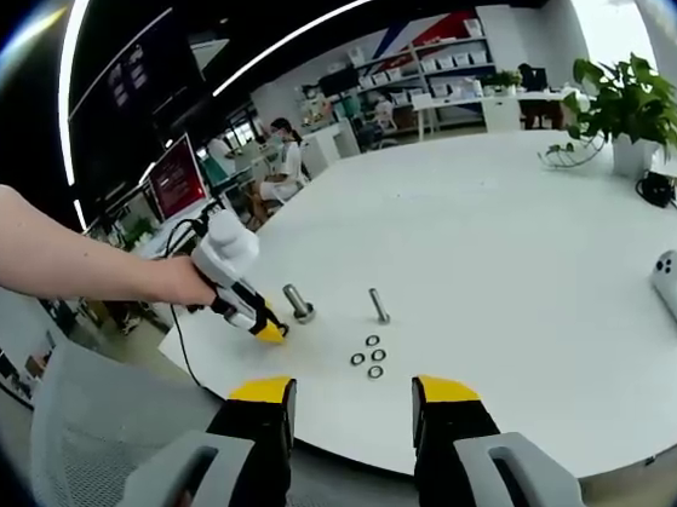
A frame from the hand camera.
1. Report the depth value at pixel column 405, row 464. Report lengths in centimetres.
That's 17.6 centimetres.
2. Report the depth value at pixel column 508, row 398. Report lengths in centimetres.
That's 18.5 centimetres.
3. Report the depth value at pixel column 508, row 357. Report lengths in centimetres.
That's 22.1 centimetres.
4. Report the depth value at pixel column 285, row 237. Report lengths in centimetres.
That's 72.6 centimetres.
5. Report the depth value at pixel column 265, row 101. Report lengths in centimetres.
That's 531.1 centimetres.
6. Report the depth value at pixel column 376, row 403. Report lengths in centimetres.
That's 24.7 centimetres.
